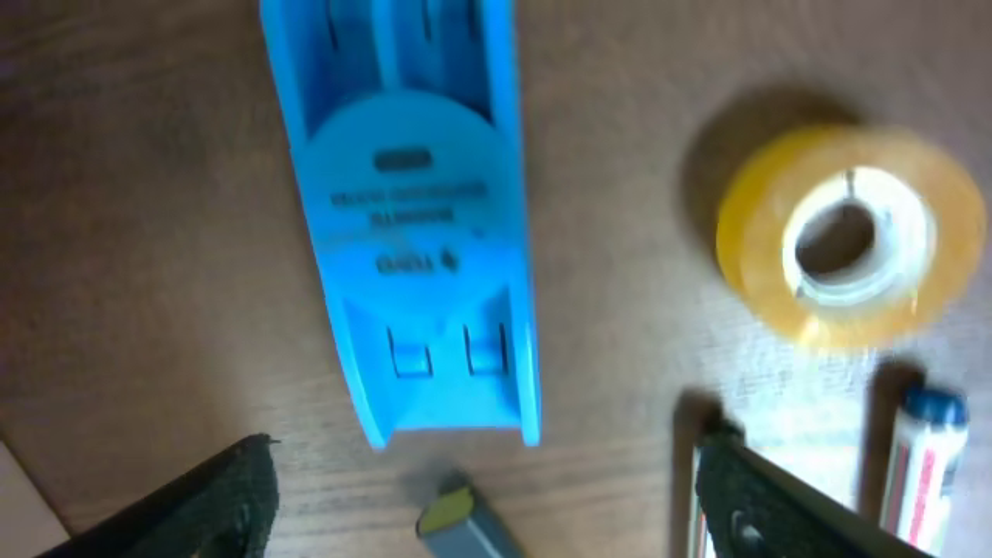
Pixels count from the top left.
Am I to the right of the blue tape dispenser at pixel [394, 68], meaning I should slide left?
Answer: yes
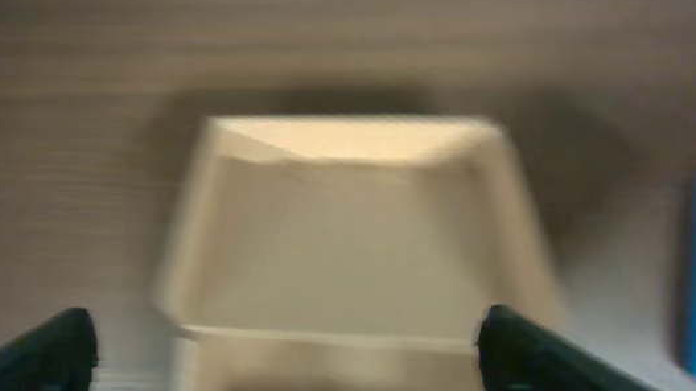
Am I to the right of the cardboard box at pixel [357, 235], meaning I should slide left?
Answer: no
